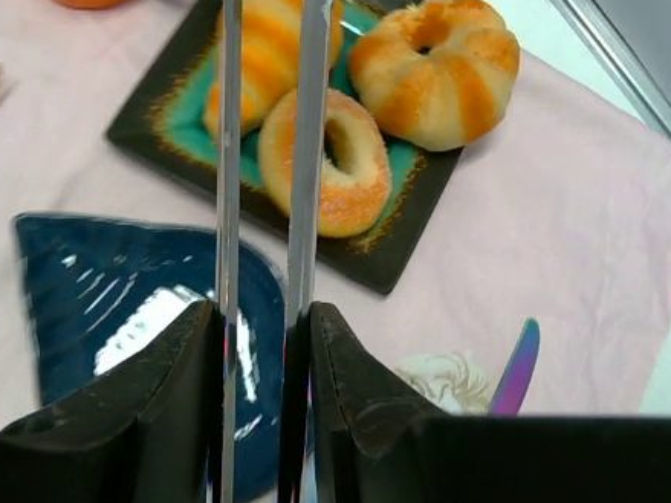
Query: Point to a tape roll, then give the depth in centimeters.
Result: Not found
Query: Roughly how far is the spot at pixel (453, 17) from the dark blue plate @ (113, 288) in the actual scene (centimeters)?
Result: Around 28.0 cm
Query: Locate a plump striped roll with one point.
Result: (437, 66)
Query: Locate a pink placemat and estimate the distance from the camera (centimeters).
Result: (572, 227), 43.8 cm
